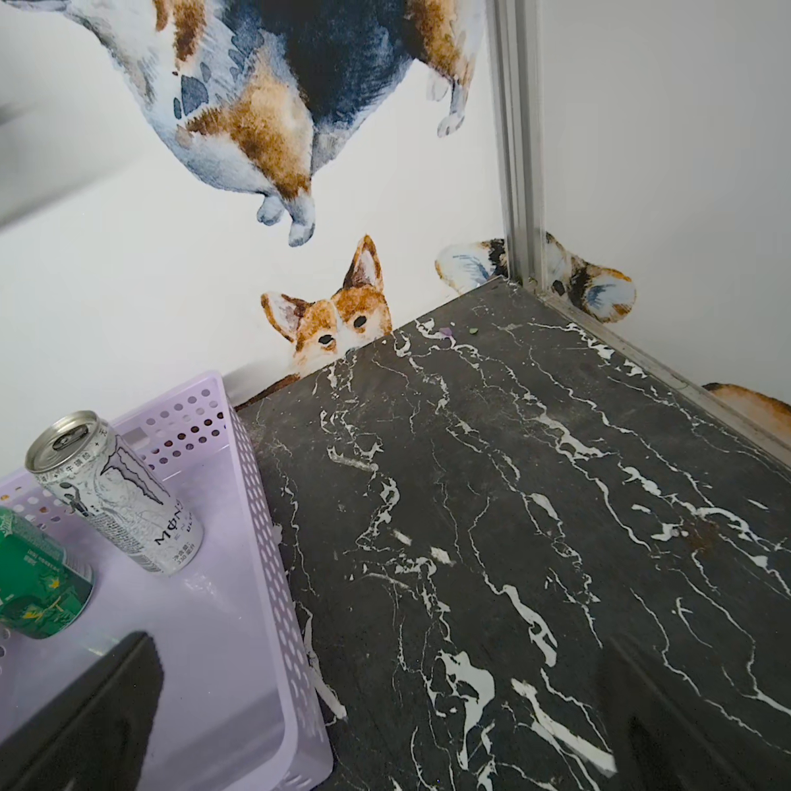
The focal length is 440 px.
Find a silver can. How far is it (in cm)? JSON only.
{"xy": [83, 463], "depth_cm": 30.6}
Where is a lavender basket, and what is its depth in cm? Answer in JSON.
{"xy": [236, 729], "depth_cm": 29.5}
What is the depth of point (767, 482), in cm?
29.9
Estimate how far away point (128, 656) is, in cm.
8.2
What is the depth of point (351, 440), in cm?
44.3
